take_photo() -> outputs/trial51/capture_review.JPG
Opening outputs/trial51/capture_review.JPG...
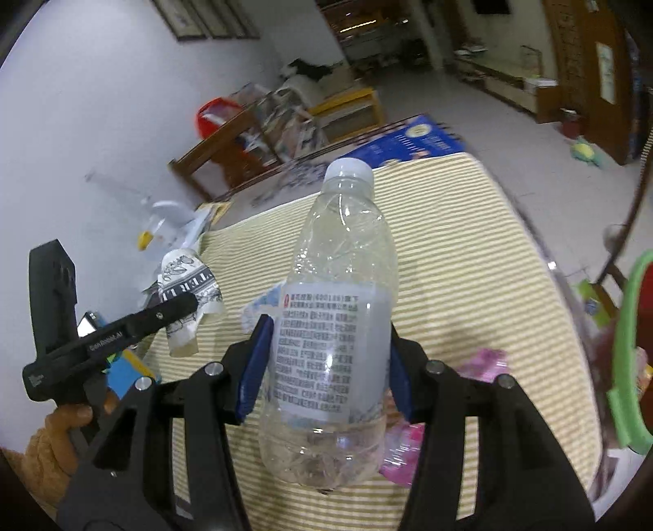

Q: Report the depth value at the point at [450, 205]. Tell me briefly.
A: It's 34.5 cm away.
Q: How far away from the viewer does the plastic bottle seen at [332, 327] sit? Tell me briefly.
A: Its depth is about 9.5 cm.
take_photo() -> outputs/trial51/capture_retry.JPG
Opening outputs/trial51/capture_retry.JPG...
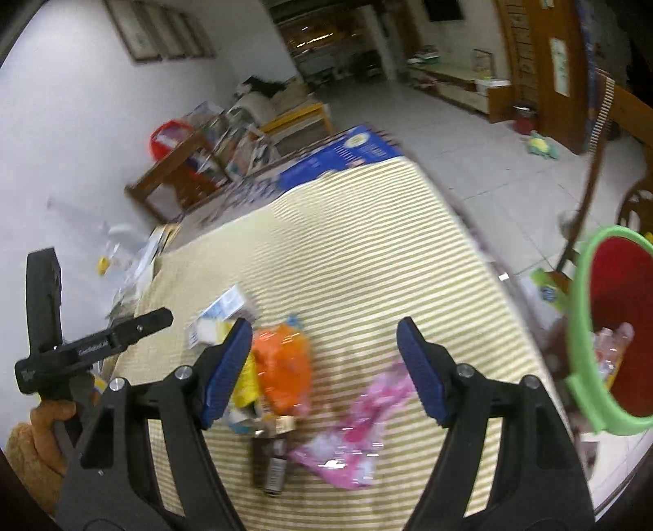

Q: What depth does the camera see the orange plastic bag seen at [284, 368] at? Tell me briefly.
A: Roughly 22.0 cm from the viewpoint.
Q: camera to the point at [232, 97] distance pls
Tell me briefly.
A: I'd estimate 235.7 cm.
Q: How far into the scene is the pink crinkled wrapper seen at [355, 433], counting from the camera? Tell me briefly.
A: It's roughly 17.5 cm from the lens.
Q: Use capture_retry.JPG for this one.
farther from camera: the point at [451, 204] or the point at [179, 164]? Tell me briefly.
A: The point at [179, 164], I'd say.
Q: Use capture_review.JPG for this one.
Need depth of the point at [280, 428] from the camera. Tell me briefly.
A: 8.8 cm or so.
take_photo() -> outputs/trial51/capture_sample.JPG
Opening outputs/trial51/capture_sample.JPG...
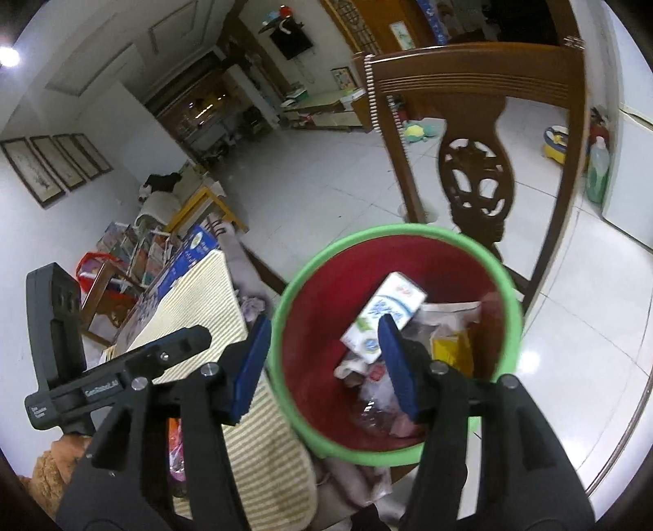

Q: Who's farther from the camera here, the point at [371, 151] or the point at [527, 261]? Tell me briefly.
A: The point at [371, 151] is more distant.
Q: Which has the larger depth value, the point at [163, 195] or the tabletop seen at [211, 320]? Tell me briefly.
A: That's the point at [163, 195].
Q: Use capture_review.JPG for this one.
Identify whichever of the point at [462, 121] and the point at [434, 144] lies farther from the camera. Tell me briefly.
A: The point at [462, 121] is the farther one.
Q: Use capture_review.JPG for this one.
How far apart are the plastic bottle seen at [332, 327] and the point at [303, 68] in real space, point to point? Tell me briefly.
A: ~355.7 cm
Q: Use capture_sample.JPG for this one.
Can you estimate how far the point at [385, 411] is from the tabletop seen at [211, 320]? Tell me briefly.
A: Roughly 33.6 cm in a straight line.
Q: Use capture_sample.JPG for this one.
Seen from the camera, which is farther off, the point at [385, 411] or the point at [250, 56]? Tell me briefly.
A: The point at [250, 56], by depth.
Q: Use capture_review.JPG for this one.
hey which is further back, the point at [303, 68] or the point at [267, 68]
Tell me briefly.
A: The more distant is the point at [303, 68].
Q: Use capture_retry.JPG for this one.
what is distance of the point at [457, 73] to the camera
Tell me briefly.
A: Somewhere near 195.6 cm.
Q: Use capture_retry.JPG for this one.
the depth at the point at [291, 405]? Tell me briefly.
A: 20.5 cm.
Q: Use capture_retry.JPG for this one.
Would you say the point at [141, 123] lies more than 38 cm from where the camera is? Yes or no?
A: yes
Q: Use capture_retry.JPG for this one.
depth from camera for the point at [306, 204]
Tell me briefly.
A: 46.6 cm.
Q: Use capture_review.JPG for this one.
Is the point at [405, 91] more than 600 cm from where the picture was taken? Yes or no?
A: no
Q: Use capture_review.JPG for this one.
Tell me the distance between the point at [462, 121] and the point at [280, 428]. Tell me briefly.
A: ~259.0 cm
